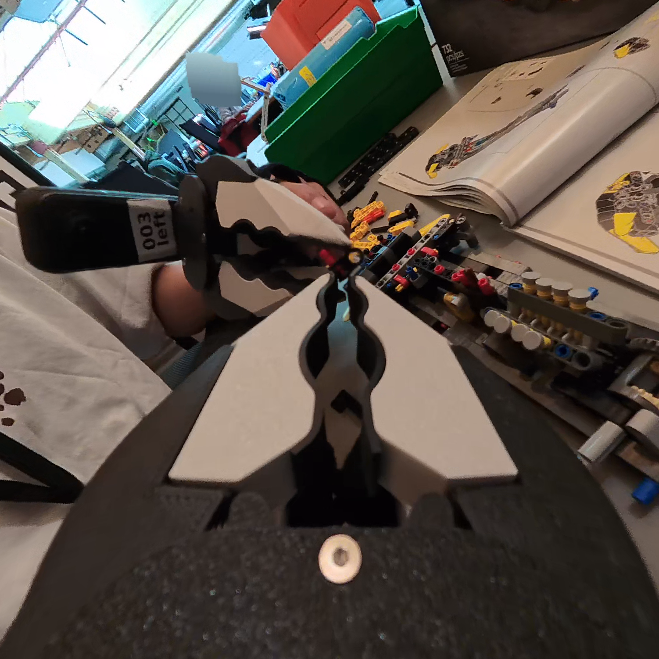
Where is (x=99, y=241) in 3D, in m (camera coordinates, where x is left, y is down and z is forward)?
(0.131, -0.052, 0.210)

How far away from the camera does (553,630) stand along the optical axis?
4.3 cm

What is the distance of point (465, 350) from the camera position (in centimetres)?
9.3

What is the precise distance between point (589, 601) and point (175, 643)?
5.2 cm

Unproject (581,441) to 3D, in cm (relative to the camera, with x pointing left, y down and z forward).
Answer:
(-10.5, 4.5, 14.2)

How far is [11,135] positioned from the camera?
499.0 centimetres

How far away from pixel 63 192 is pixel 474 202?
261 millimetres

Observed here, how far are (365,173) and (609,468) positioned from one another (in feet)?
1.426

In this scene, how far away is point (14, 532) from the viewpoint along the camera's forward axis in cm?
24.0

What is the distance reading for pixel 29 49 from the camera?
4445 mm

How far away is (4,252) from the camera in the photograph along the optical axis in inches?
13.15

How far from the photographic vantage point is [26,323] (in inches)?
12.11

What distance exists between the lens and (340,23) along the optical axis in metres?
1.059

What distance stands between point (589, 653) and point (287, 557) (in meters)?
0.038

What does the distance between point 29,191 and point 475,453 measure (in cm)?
23.5

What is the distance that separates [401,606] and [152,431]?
0.184ft

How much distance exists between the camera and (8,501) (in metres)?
0.249

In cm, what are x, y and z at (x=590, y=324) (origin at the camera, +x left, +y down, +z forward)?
(-10.5, -0.3, 13.5)
